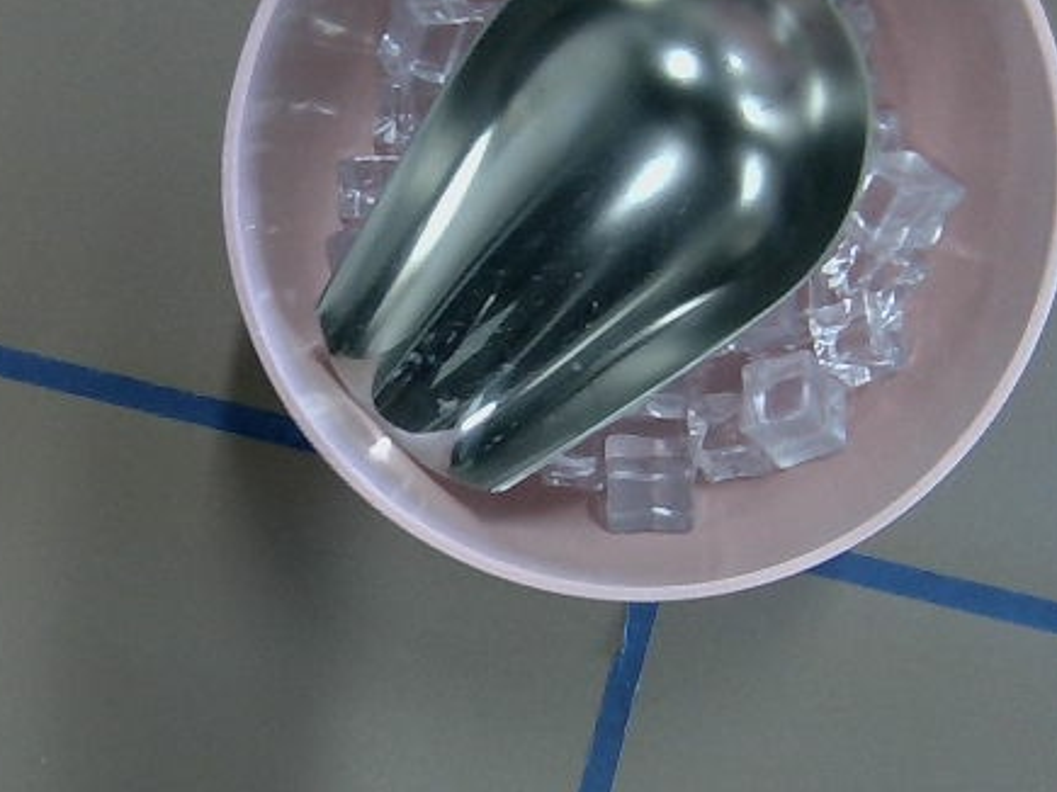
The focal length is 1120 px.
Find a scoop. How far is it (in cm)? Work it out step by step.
Pixel: (611, 168)
Opposite edges: (474, 46), (808, 268)
Apparent span = sqrt((808 - 474)**2 + (268 - 46)**2) = 401 px
Physical span ~ 9.6 cm
Depth = focal length * physical span / apparent span = 1120 * 9.6 / 401 = 26.8 cm
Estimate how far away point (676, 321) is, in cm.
28.0
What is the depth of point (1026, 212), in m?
0.27
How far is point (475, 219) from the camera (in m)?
0.28
